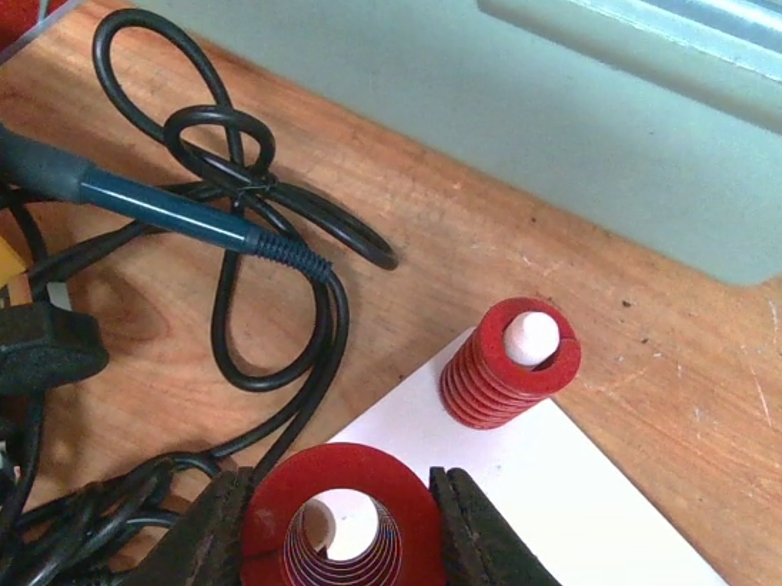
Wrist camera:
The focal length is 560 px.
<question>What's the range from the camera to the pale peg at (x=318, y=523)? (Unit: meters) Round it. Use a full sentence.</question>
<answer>The estimated depth of the pale peg at (x=318, y=523) from the camera is 0.18 m.</answer>
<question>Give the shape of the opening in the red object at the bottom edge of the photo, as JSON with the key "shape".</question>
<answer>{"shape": "round"}</answer>
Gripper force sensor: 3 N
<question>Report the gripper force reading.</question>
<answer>The gripper force reads 3 N.</answer>
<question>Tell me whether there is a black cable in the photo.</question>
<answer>Yes, there is.</answer>
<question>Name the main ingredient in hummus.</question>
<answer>Chickpeas</answer>
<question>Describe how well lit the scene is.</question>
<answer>The scene is well lit, with no heavy darkness hiding the main objects.</answer>
